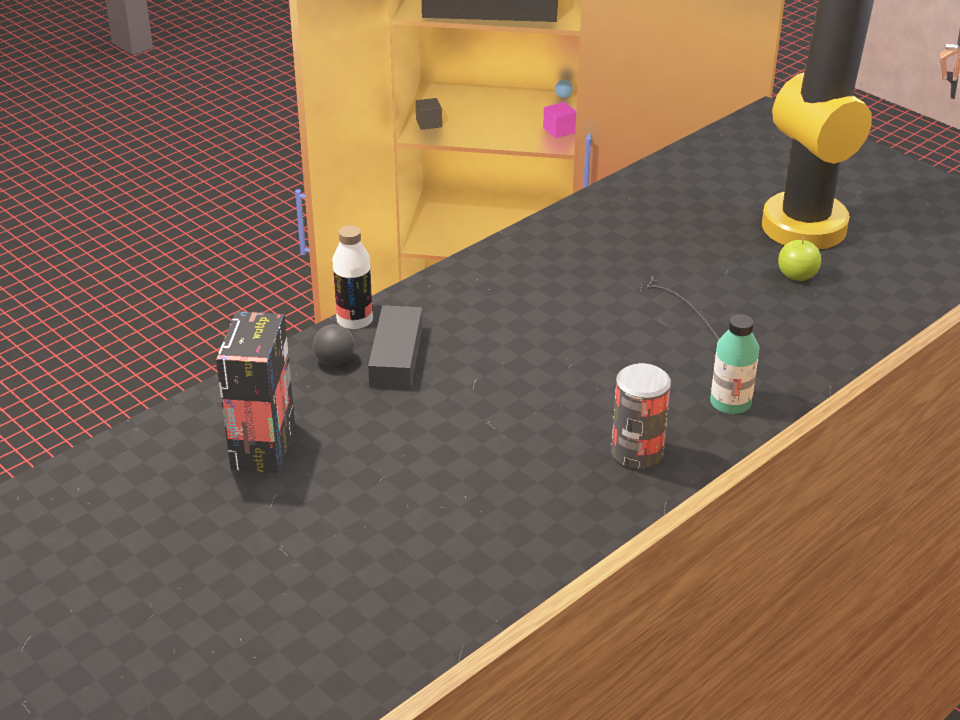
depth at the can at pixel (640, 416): 1.78 m
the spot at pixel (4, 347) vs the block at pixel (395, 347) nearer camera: the block at pixel (395, 347)
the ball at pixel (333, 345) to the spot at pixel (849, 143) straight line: 0.82 m
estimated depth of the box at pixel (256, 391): 1.76 m
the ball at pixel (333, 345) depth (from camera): 1.97 m
